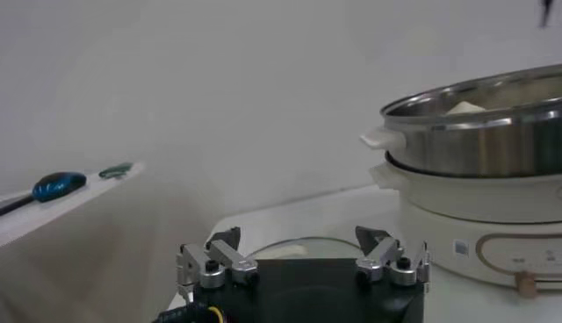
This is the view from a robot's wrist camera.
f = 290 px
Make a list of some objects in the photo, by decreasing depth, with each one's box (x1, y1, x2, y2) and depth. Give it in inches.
- dark green object: [98, 162, 133, 179], 22.9 in
- blue computer mouse: [32, 172, 87, 203], 18.5 in
- white electric cooker: [371, 162, 562, 289], 12.5 in

